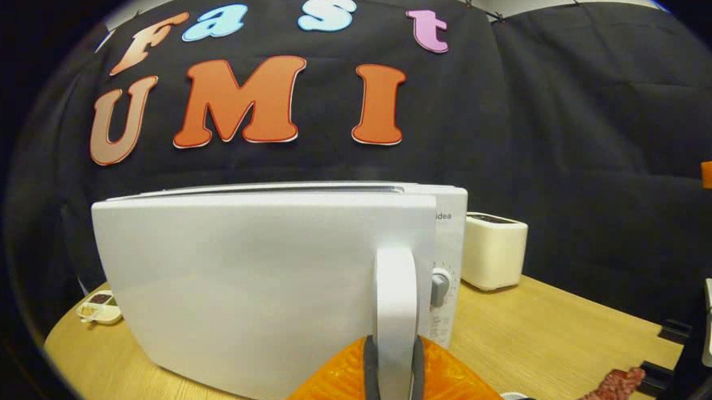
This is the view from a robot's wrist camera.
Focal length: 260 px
<question>Quick one: depth of the door handle at (396, 311)?</question>
<answer>11.1 centimetres</answer>
<question>Quick one: depth of the surface at (311, 312)?</question>
<answer>14.5 centimetres</answer>
<question>Quick one: depth of the surface at (608, 188)?</question>
<answer>53.9 centimetres</answer>
<question>Quick one: depth of the surface at (301, 92)?</question>
<answer>68.7 centimetres</answer>
<question>Quick one: depth of the surface at (455, 70)?</question>
<answer>83.1 centimetres</answer>
<question>Quick one: depth of the surface at (554, 270)?</question>
<answer>70.3 centimetres</answer>
<question>Please report the distance between the lens and the surface at (268, 70).</question>
<answer>64.9 centimetres</answer>
<question>What's the depth of the surface at (268, 88) in this frame?</question>
<answer>65.6 centimetres</answer>
